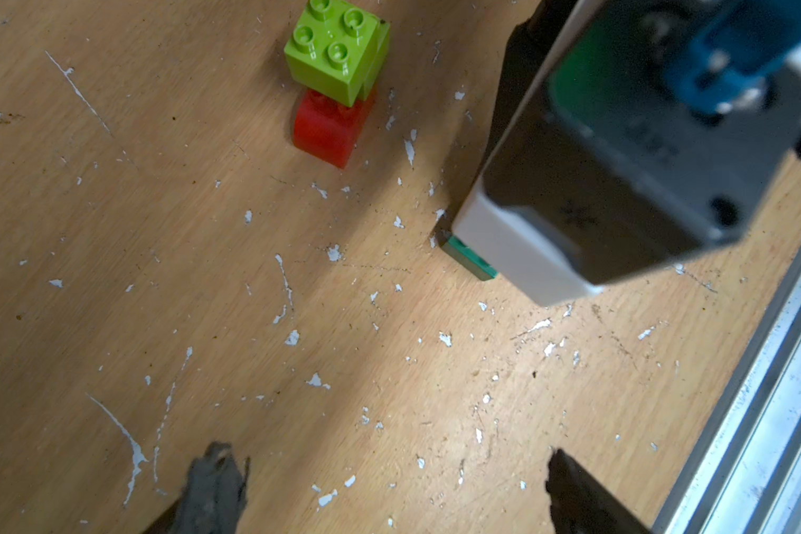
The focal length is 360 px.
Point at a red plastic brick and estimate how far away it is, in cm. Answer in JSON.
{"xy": [328, 123], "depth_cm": 19.1}
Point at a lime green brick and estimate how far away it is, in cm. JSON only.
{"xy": [338, 44], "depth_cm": 15.2}
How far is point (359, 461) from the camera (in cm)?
19.7
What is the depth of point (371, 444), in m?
0.198
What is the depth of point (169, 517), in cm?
7.1
